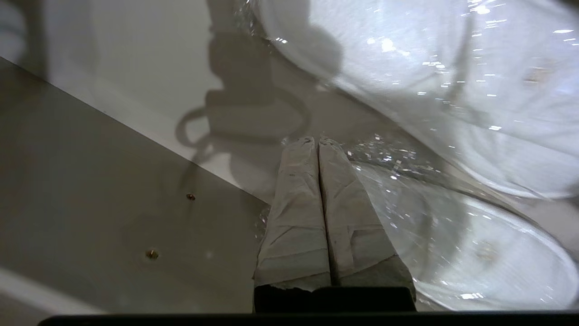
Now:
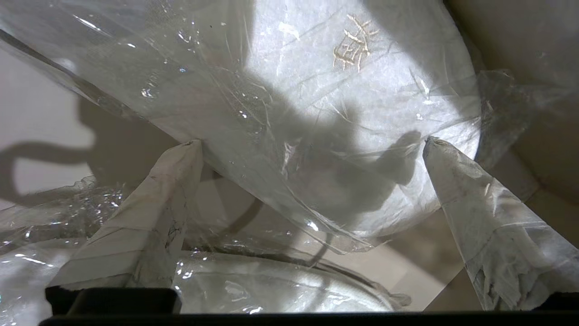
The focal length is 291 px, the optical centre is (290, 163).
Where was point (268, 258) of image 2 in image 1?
[478, 200]
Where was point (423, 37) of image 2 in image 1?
out of view
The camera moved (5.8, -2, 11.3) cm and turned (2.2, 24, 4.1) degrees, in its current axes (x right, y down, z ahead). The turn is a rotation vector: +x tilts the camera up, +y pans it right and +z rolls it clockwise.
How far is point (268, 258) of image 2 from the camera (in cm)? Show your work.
In image 1: (478, 200)
Lens distortion: small
Without the rotation = (478, 200) rotated by (-2.2, -24, -4.1) degrees = (338, 197)
Disparity in x = 338 - 268 = 70 px
Pixels from centre = 338 - 290 = 48 px
Depth = (focal length * move right - pixels from centre * move ahead) / disparity = (291 * 5.8 - 48 * 11.3) / 70 = (1687.8 - 542.4) / 70 = 1145.4 / 70 = 16.4 cm
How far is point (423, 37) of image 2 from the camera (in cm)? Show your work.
In image 1: out of view, so can't triangulate
Depth ≈ 12.9 cm
